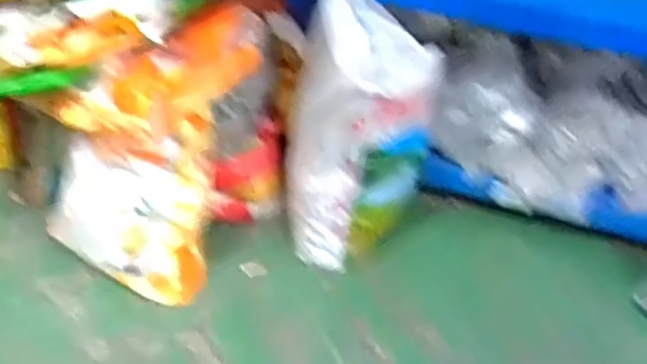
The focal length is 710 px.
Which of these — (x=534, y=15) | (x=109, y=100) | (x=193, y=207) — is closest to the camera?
(x=109, y=100)

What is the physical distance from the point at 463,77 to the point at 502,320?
55.6cm

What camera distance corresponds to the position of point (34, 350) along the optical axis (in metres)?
1.341

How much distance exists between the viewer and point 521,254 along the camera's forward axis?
1.544m

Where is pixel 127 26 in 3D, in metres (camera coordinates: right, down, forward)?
(-0.336, -0.265, 1.207)

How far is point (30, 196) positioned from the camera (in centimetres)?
167.2

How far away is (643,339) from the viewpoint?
4.636 ft

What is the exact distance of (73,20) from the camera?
1261 millimetres

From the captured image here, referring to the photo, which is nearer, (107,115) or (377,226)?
(107,115)

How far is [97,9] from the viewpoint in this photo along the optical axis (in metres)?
1.229

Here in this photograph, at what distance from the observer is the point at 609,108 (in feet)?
5.167

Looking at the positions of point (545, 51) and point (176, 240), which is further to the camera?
point (545, 51)

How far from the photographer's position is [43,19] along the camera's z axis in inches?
49.40

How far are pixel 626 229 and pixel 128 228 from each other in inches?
40.18

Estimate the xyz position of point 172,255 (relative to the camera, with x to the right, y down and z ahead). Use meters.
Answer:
(-0.306, 0.149, 1.430)

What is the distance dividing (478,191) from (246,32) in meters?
0.647

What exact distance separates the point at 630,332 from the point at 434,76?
25.56 inches

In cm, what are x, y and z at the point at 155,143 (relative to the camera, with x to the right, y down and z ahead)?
(-29.9, -6.9, 125.3)

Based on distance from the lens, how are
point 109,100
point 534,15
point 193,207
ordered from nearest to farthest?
1. point 109,100
2. point 193,207
3. point 534,15

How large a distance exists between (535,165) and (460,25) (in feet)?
1.157

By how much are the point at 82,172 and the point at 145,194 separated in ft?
0.539

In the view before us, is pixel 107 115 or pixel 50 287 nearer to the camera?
pixel 107 115

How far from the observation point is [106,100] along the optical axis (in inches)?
51.34
